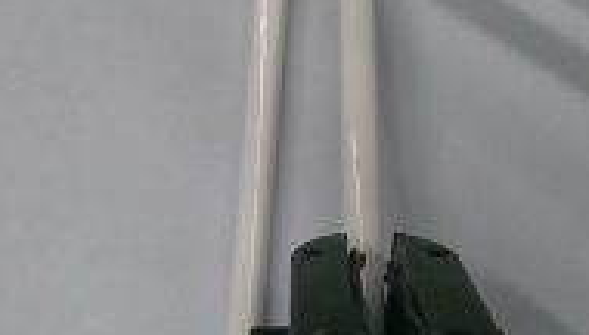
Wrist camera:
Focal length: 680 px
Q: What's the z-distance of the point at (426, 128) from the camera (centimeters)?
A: 13.6
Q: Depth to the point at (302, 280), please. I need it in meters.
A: 0.086
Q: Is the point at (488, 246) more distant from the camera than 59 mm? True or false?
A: True
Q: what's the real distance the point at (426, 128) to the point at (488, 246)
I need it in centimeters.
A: 2.7
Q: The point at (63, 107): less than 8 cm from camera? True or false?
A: False
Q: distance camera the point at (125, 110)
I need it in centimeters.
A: 14.7
